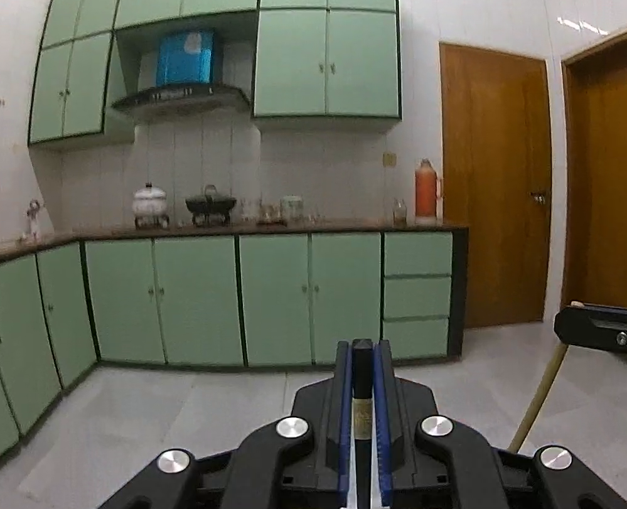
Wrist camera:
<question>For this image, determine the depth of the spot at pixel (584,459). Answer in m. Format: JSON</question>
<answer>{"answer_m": 1.02}</answer>
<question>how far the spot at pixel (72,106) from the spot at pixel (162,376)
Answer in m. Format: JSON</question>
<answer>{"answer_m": 1.67}</answer>
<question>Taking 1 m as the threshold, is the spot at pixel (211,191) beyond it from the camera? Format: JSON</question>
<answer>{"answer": true}</answer>
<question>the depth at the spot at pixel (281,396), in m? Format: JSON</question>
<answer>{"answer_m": 1.76}</answer>
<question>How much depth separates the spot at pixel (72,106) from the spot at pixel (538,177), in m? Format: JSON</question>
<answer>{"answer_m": 0.54}</answer>
